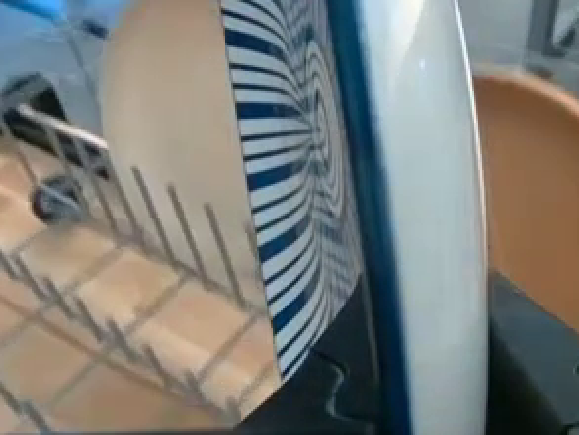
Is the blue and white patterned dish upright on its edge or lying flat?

The blue and white patterned dish is upright on its edge.

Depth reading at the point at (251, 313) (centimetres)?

48.6

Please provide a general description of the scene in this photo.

The photo shows a close view of dishes above and within a rack with upright metal tines. A dish with a blue and white striped pattern is in the foreground beside dark gripper parts, with a beige plate behind it. An orange-brown rounded object is visible on the right, and the floor beneath the rack appears to be tiled.

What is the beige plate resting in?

A rack with metal tines

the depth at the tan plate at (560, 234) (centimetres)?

29.6

